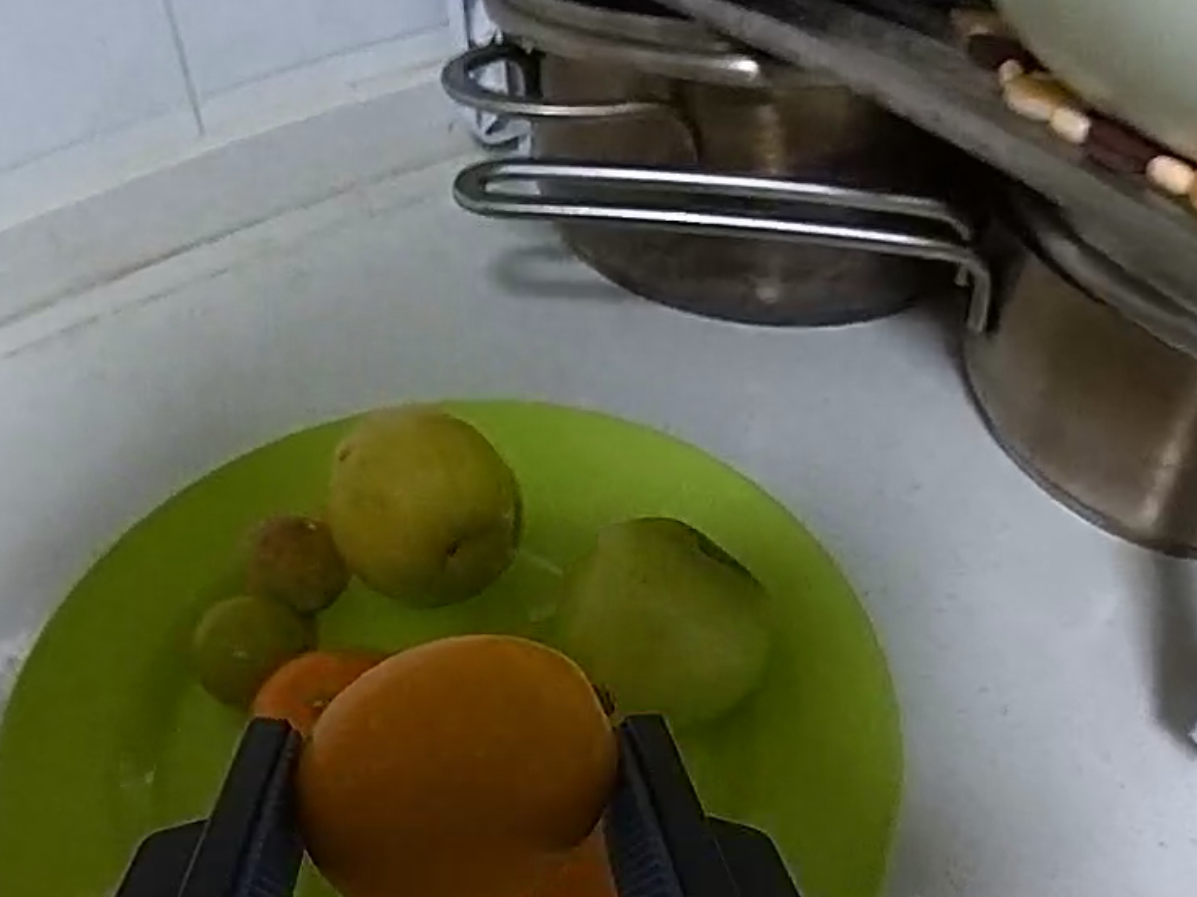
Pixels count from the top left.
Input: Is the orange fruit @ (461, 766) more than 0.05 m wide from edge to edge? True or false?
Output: False
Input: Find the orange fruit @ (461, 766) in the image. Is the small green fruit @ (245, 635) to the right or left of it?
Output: left
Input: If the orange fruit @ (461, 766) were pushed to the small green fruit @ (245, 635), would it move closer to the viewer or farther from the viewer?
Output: farther
